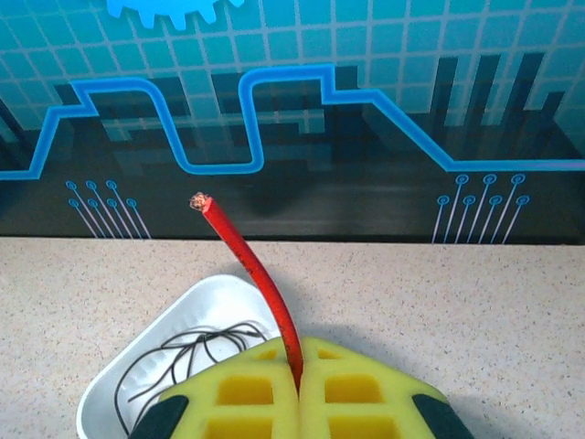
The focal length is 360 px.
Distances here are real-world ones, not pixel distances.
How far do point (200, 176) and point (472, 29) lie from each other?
15.50 inches

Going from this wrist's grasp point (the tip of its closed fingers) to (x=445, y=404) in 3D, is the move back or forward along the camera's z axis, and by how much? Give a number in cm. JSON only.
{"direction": "back", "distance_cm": 3.2}

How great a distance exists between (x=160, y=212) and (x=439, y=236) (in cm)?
46.6

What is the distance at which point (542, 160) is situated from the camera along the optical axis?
1.518 ft

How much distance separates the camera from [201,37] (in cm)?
40.1

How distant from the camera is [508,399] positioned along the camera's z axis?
413 mm

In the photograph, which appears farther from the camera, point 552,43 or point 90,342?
point 90,342

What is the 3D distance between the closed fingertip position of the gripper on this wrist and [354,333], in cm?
42.0

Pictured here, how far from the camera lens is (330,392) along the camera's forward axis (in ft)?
0.237

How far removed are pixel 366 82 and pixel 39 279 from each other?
62.0cm

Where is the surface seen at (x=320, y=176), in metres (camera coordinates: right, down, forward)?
(0.038, -0.068, 0.520)

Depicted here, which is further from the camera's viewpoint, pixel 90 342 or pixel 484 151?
pixel 90 342

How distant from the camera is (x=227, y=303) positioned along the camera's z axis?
0.520m

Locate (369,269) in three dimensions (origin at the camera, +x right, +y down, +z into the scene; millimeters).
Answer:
(119, 72, 560)

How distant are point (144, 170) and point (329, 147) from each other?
0.285 metres

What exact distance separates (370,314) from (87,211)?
0.511m

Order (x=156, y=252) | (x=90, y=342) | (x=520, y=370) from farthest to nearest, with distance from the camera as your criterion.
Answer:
1. (x=156, y=252)
2. (x=90, y=342)
3. (x=520, y=370)

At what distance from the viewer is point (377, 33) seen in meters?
0.379

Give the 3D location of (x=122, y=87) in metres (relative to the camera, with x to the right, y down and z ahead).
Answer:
(-0.220, -0.174, 0.453)

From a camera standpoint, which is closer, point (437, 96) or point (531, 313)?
point (437, 96)

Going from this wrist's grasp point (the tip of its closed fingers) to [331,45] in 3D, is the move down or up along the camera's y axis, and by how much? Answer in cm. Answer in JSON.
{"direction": "up", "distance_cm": 23.1}

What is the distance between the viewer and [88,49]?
42.4cm

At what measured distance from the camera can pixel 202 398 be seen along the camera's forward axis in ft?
0.207

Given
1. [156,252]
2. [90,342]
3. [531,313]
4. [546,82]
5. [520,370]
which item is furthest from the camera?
[156,252]

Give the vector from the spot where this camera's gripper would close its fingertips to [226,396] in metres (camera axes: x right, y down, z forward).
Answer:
(-0.015, 0.000, -0.022)

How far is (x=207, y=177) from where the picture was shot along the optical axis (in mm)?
545

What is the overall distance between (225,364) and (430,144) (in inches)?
17.90
